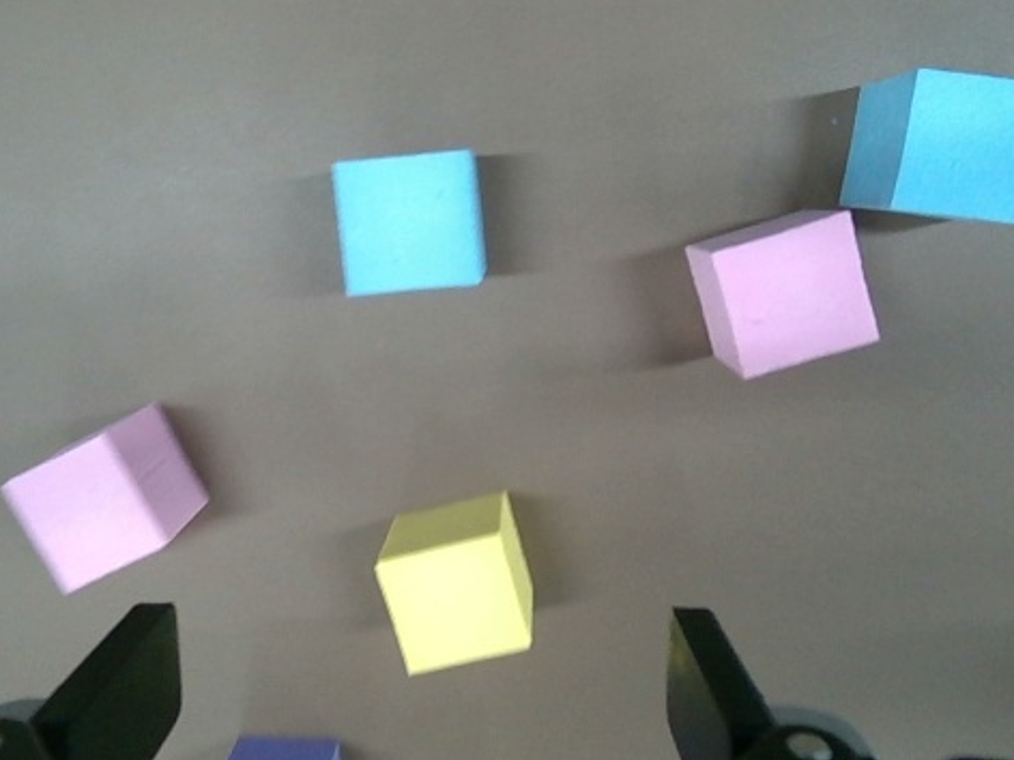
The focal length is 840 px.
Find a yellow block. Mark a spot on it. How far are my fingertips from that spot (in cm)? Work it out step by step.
Where the fingertips would meet: pixel (422, 654), depth ≈ 16.4 cm
Yellow block: pixel (452, 580), depth ≈ 39.8 cm
Forward = object depth − fingertip depth = 39.8 − 16.4 = 23.4 cm
Right of the fingertips ≈ -0.1 cm
Down from the fingertips ≈ 5.3 cm
Total distance = √(forward² + right² + down²) = √(23.4² + (-0.1)² + 5.3²) = 24.0 cm
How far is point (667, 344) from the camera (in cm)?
43.3
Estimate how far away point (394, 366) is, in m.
0.44
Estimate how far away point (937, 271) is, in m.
0.42
